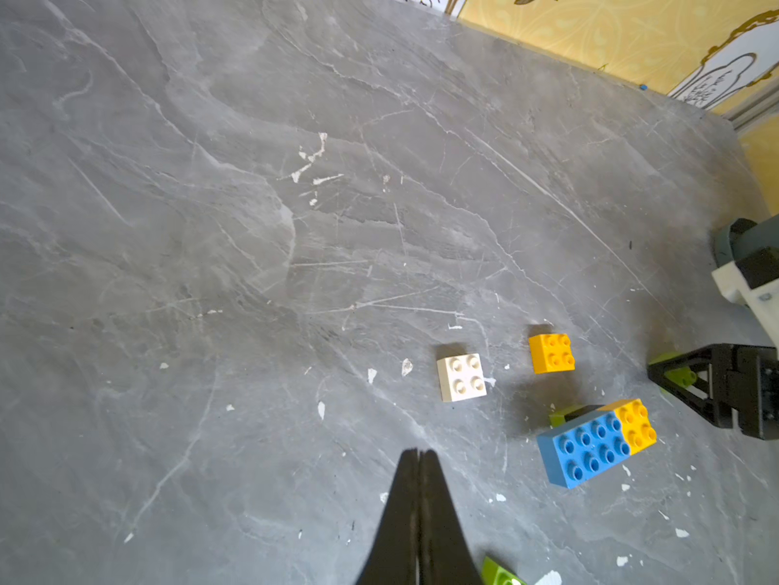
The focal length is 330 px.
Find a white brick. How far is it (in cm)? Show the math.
Position in the image: (461, 377)
Endpoints: (440, 381), (483, 374)
Size in the image = sqrt((483 - 440)**2 + (381 - 374)**2) = 44 px
True size ~ 3.6 cm
Distance = focal length * true size / size in the image = 330 * 3.6 / 44 = 27.0 cm
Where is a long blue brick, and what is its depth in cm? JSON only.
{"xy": [584, 447], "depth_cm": 23.1}
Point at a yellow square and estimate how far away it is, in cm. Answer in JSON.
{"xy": [636, 424], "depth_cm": 25.3}
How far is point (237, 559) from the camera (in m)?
0.198
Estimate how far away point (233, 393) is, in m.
0.222
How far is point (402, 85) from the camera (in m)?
0.363
